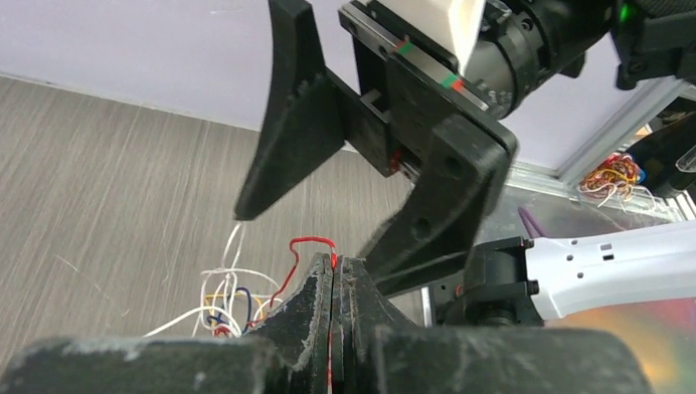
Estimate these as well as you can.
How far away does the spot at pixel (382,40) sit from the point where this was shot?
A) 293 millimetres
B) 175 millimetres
B
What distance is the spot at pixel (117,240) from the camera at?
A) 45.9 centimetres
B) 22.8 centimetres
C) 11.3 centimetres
A
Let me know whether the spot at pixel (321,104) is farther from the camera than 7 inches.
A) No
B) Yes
B
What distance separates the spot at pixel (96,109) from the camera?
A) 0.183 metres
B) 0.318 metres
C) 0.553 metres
C
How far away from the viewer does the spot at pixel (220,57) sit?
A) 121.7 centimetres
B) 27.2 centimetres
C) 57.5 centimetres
C
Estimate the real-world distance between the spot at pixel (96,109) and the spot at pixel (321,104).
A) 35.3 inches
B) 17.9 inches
B
